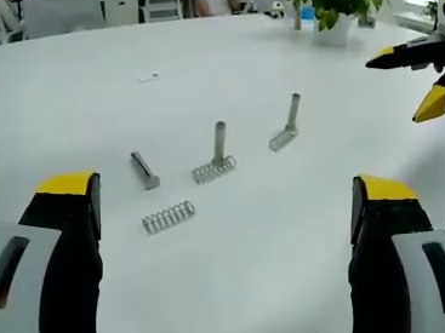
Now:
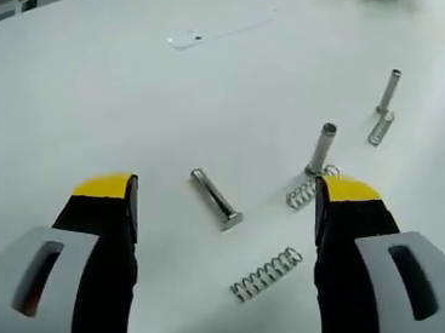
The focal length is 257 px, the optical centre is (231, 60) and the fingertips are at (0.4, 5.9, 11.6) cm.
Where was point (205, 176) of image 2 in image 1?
[140, 156]
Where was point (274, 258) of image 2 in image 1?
[176, 205]
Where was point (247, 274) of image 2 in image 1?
[155, 212]
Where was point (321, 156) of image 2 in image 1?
[220, 149]
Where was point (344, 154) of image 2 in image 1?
[247, 154]
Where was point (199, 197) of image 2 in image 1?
[133, 169]
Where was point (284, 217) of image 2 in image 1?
[190, 187]
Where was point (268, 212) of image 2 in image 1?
[179, 183]
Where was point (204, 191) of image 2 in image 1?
[137, 166]
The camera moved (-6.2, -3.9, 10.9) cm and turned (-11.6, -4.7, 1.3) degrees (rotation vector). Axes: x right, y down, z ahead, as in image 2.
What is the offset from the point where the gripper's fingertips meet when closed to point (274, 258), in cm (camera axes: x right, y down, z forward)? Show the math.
Same point in image 1: (176, 205)
Lens distortion: too large to triangulate
Depth ≈ 14.1 cm
Right of the camera ≈ 3.0 cm
Down from the camera ≈ 14.1 cm
Offset = (right, down, depth) - fingertips = (3.0, 14.1, 14.1) - (0.4, 5.9, 11.6) = (2.6, 8.2, 2.5) cm
Between the fingers? no
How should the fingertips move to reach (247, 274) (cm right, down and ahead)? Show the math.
Same point in image 1: (155, 212)
Lens distortion: too large to triangulate
Depth ≈ 13.1 cm
Right of the camera ≈ 1.1 cm
Down from the camera ≈ 14.7 cm
Offset = (right, down, depth) - fingertips = (1.1, 14.7, 13.1) - (0.4, 5.9, 11.6) = (0.7, 8.8, 1.5) cm
Between the fingers? no
